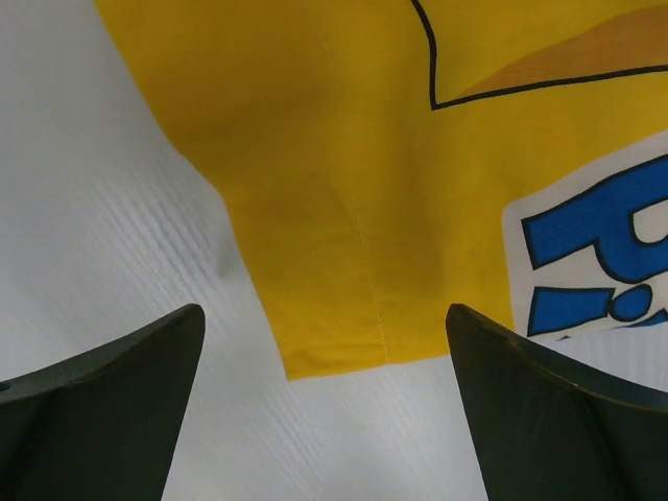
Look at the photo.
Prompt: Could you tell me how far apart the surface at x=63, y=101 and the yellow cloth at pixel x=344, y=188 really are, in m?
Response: about 0.095 m

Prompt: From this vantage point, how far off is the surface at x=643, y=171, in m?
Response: about 0.137 m

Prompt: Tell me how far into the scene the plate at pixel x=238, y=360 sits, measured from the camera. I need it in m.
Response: I can't spot any plate.

